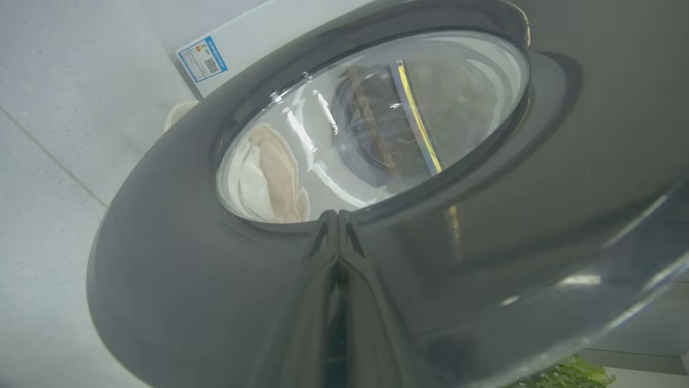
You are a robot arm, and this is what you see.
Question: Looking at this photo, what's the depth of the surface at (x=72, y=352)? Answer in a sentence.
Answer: From the lens, the surface at (x=72, y=352) is about 440 millimeters away.

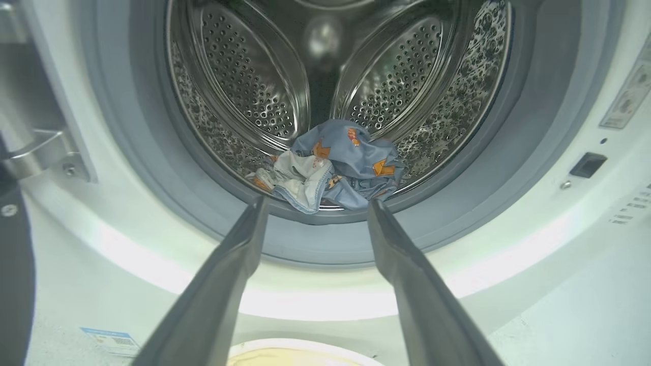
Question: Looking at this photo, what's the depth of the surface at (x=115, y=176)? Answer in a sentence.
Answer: From the lens, the surface at (x=115, y=176) is about 185 millimeters away.

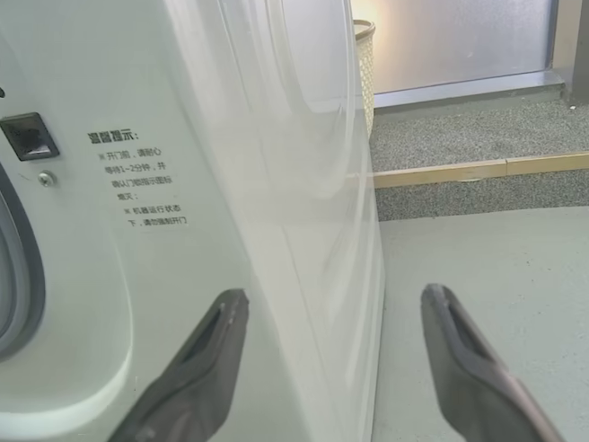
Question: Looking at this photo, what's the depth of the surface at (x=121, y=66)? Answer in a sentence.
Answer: From the lens, the surface at (x=121, y=66) is about 176 millimeters away.

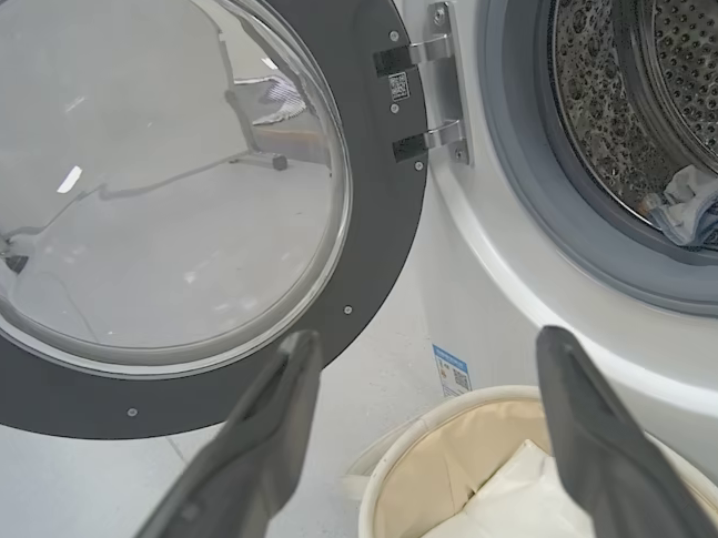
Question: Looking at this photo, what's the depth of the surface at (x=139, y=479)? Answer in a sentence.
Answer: From the lens, the surface at (x=139, y=479) is about 839 millimeters away.

